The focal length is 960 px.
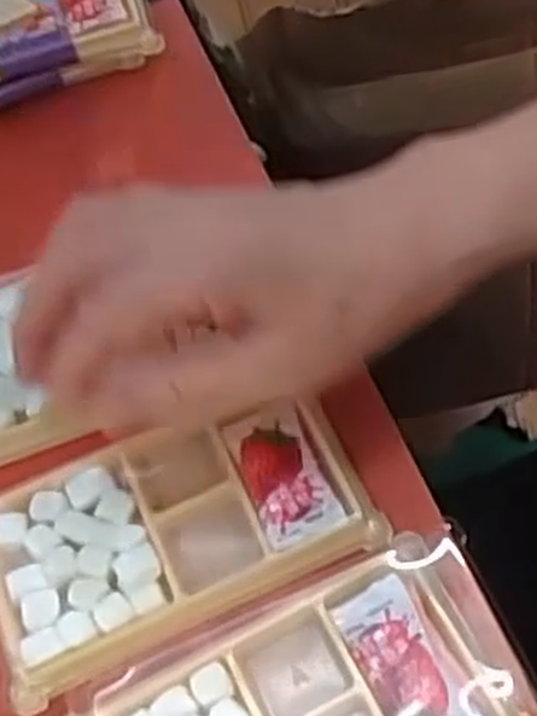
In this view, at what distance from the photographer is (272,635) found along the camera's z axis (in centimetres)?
32.3

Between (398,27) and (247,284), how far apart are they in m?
0.220

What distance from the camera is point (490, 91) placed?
50.6cm

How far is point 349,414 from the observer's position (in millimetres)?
356

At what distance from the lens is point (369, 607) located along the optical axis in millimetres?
316

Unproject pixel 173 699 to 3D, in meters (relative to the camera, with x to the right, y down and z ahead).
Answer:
(-0.031, 0.110, 0.311)

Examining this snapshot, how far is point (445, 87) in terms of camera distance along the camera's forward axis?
1.664 feet

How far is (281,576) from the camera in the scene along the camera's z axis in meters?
0.331

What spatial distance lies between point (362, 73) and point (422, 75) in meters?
0.033

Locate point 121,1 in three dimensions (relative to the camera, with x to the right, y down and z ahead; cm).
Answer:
(-6.9, -16.8, 46.6)

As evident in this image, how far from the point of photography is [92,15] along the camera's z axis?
467mm

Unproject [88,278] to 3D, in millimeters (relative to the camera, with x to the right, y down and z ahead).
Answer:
(-57, -25, 313)

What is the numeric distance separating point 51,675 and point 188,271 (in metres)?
0.143

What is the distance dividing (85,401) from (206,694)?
0.335 feet

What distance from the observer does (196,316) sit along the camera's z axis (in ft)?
0.978

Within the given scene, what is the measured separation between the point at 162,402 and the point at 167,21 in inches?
10.06

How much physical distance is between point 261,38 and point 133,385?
22.7 centimetres

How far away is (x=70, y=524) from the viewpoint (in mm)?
347
